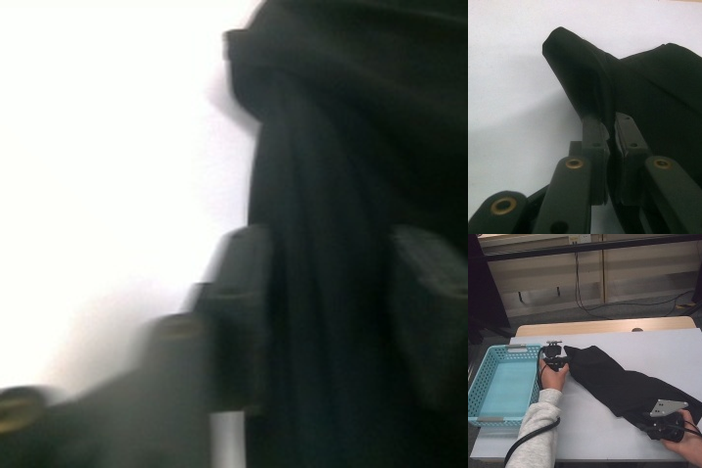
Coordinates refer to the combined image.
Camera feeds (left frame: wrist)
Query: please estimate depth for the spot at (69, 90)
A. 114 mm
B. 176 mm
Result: B. 176 mm
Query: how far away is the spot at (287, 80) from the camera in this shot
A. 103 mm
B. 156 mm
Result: B. 156 mm
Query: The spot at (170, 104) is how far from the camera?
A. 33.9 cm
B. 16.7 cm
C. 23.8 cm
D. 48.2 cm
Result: B. 16.7 cm
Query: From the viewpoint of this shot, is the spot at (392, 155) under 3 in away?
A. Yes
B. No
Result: B. No
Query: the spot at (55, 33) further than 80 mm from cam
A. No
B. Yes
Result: B. Yes
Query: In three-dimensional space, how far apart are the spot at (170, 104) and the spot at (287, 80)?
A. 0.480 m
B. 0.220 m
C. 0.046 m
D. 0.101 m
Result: C. 0.046 m
